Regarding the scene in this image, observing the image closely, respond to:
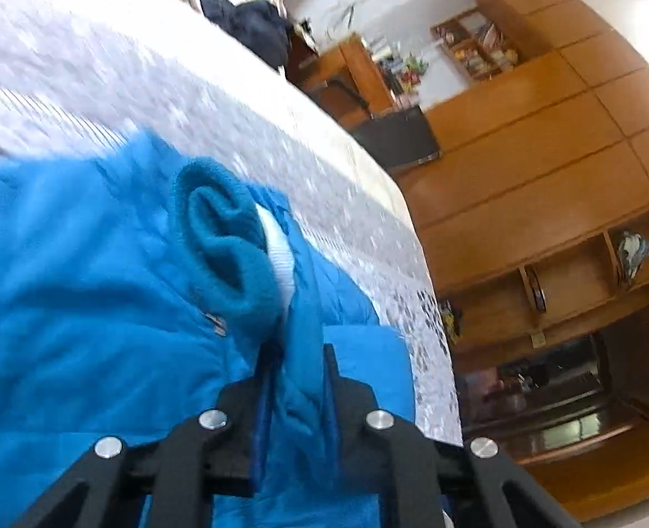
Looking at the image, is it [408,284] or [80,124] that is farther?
[408,284]

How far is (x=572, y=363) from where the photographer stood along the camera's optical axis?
118.11 inches

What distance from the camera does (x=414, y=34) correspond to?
2.590m

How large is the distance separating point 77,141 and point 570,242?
1750mm

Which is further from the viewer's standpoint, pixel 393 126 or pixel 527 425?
pixel 527 425

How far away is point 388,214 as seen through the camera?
29.54 inches

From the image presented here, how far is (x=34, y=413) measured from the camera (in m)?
0.110

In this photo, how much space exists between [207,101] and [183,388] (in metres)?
0.297

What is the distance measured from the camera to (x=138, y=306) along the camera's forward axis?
0.186 m

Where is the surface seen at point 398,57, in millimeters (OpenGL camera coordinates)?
(730, 1927, -2735)

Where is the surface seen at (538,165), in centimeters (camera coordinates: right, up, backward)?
(111.1, 50.8, -146.6)

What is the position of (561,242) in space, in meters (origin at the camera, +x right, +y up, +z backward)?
(1.127, 0.110, -1.337)

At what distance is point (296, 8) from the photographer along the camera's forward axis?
2.201 meters

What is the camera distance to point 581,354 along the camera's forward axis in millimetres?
2943

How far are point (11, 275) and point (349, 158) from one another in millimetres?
643

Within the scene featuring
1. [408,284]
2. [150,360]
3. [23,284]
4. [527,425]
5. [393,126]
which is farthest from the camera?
[527,425]

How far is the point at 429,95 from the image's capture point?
266.5 cm

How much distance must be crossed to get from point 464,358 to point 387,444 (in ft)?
6.852

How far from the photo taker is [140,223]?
204mm

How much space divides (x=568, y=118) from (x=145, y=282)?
2.037 metres

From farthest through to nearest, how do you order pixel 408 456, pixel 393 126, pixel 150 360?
1. pixel 393 126
2. pixel 150 360
3. pixel 408 456

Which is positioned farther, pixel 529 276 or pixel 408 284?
pixel 529 276

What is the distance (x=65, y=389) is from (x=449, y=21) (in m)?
3.518
